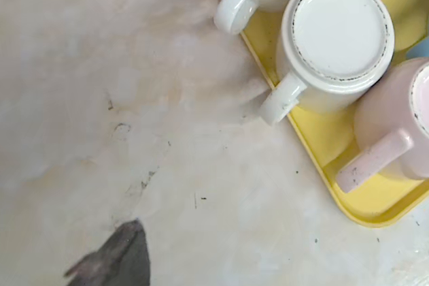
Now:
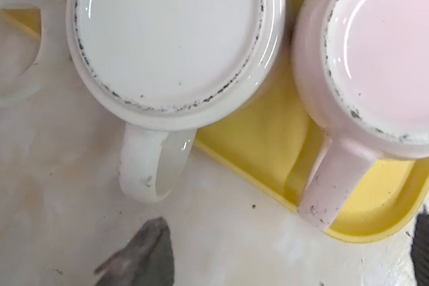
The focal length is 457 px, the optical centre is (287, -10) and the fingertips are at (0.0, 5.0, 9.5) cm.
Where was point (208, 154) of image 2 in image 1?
[291, 126]
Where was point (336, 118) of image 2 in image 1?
[401, 117]
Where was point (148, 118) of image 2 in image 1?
[306, 73]
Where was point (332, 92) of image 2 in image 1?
[408, 102]
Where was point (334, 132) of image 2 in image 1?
[394, 126]
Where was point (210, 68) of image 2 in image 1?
[347, 67]
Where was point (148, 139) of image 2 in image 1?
[297, 85]
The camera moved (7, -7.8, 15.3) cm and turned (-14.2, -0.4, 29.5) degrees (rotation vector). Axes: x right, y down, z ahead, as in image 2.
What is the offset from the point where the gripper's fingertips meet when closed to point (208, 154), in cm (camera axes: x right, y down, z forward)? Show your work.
Match in image 1: (291, 126)
Lens distortion: small
With the camera's turn undone = (291, 126) rotated by (14.2, 0.4, -29.5) degrees = (330, -6)
Shift in y = -6 − 154 = -160 px
Pixels from centre = -6 − (-10) = 4 px
Depth = (focal length × move down − pixels from centre × move ahead) / shift = (457 × (-7.8) − 4 × 15.3) / (-160) = (-3564.6 − 61.2) / (-160) = -3625.8 / (-160) = 22.7 cm
Right of the camera ≈ -3.9 cm
Down from the camera ≈ 7.6 cm
From the fingertips = (right, down, depth) − fingertips = (-3.9, 7.6, 22.7) − (0.0, 5.0, 9.5) = (-3.9, 2.6, 13.2) cm
Between the fingers? no
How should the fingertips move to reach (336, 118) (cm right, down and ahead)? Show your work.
Match in image 1: (401, 117)
Lens distortion: small
With the camera's turn undone = (401, 117) rotated by (14.2, 0.4, -29.5) degrees = (421, -66)
Shift in y = -66 − 118 = -184 px
Pixels from centre = -66 − (-10) = -56 px
Depth = (focal length × move down − pixels from centre × move ahead) / shift = (457 × (-7.8) − (-56) × 15.3) / (-184) = (-3564.6 − (-856.8)) / (-184) = -2707.8 / (-184) = 14.7 cm
Right of the camera ≈ 1.6 cm
Down from the camera ≈ 3.8 cm
From the fingertips = (right, down, depth) − fingertips = (1.6, 3.8, 14.7) − (0.0, 5.0, 9.5) = (1.6, -1.2, 5.2) cm
Between the fingers? no
